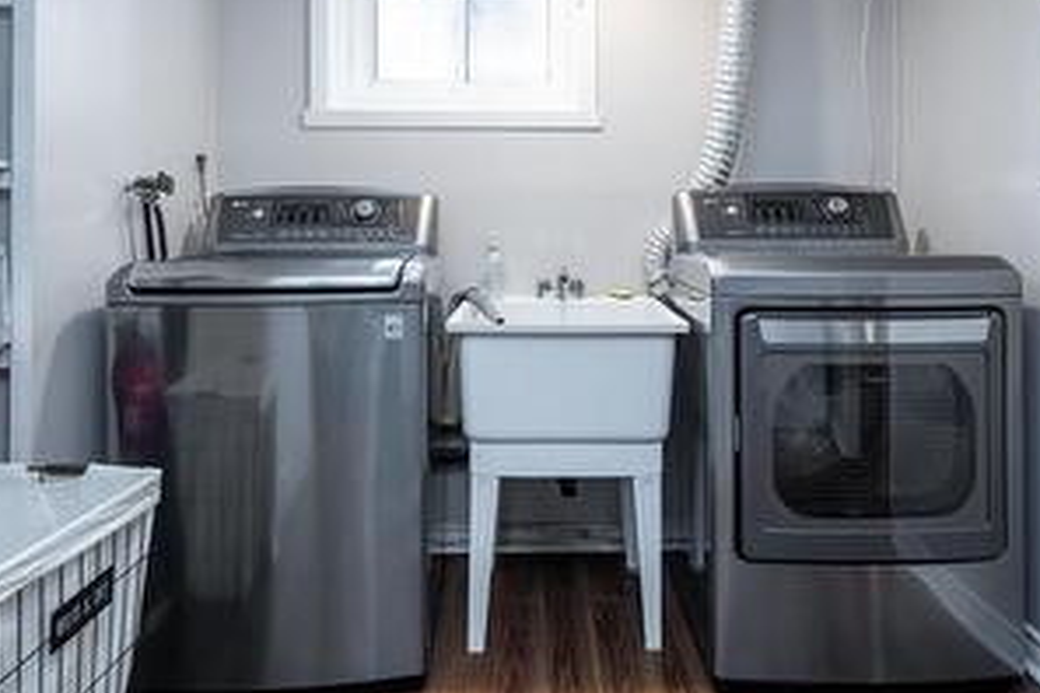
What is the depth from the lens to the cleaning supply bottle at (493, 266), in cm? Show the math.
Edge pixels: (495, 234), (489, 296)
Actual size across the line of sight ~ 20.1 cm
Size in pixels = sqrt((495 - 489)**2 + (296 - 234)**2) = 62 px
Focal length ~ 860 px
Distance from the camera = focal length * actual size / size in pixels = 860 * 20.1 / 62 = 278.8 cm
